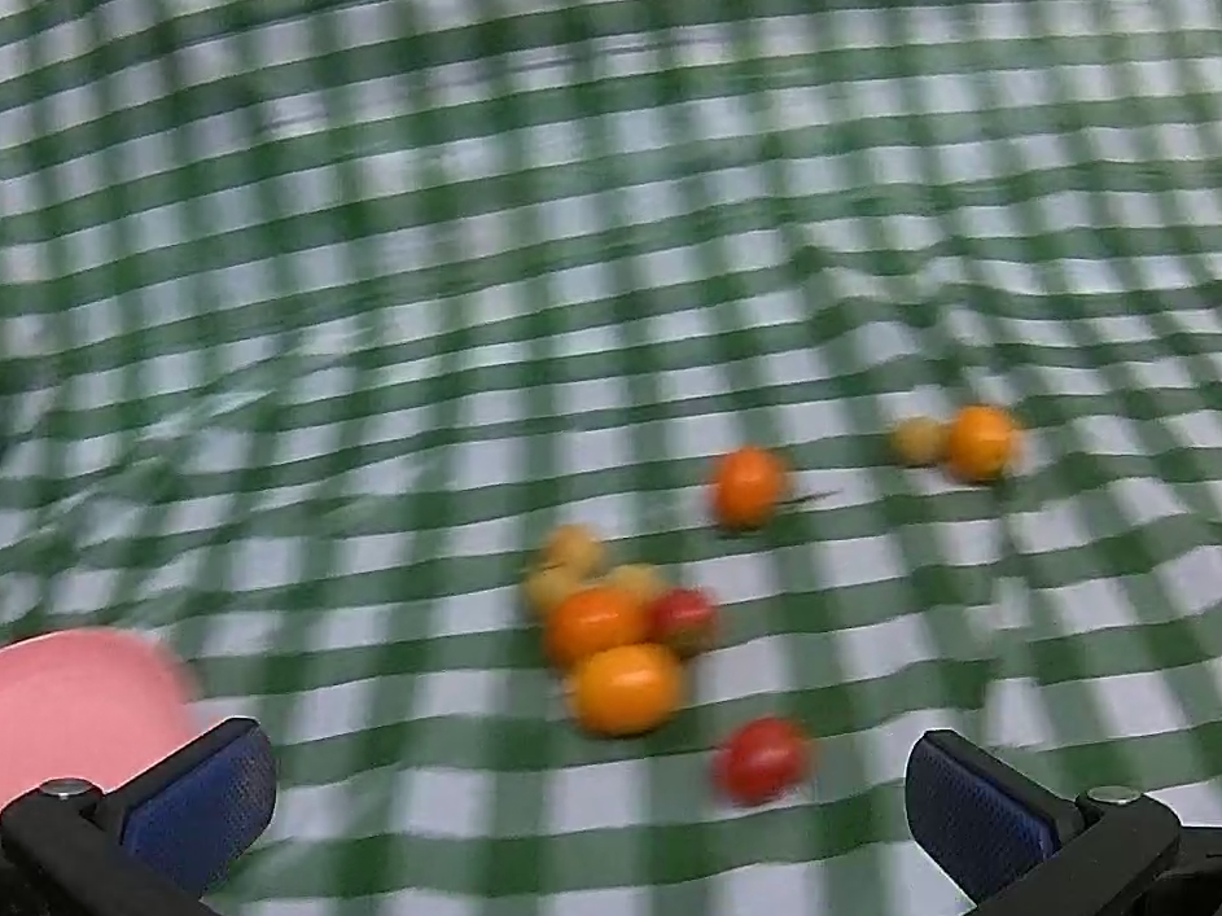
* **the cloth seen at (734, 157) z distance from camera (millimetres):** 691
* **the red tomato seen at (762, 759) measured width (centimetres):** 4.1
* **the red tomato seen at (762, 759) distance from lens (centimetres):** 38.2
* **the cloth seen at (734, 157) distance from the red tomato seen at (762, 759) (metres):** 0.479
